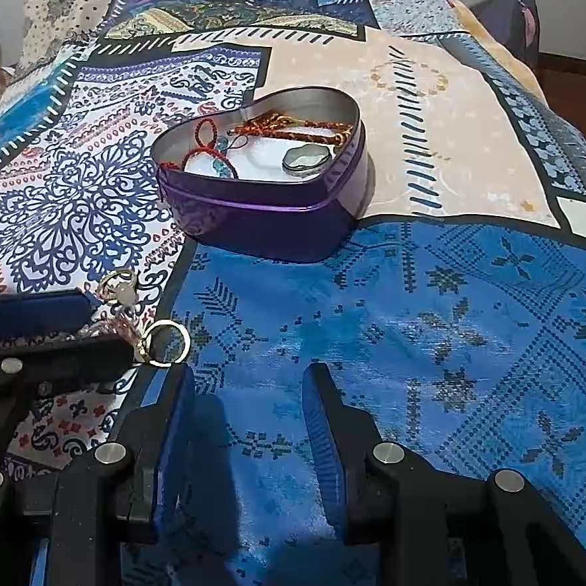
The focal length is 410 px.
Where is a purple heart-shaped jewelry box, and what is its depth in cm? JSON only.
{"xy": [290, 222], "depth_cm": 14.2}
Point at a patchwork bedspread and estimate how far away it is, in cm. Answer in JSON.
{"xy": [503, 311], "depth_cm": 10.9}
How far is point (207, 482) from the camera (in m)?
0.111
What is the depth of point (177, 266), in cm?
17.5
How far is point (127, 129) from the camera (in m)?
0.260
